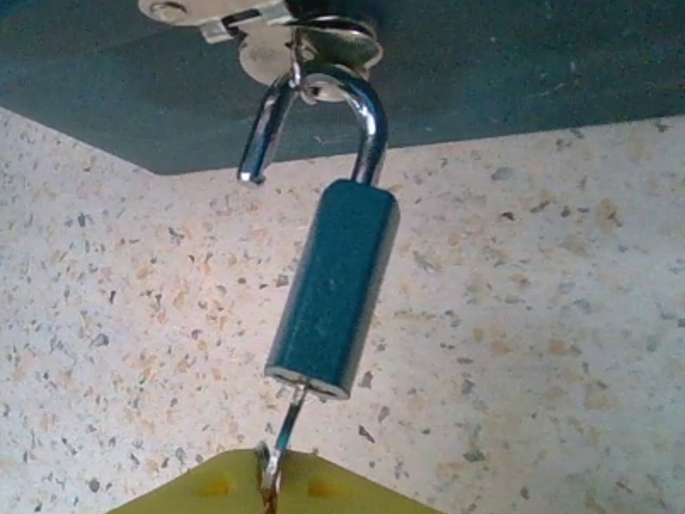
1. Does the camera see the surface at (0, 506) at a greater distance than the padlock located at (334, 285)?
Yep.
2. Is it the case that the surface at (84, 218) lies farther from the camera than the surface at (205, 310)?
Yep.
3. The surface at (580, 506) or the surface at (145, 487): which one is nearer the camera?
The surface at (580, 506).
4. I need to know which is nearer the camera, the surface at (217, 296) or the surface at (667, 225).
The surface at (667, 225).
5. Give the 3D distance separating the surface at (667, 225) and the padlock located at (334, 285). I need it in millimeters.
Roughly 61mm.
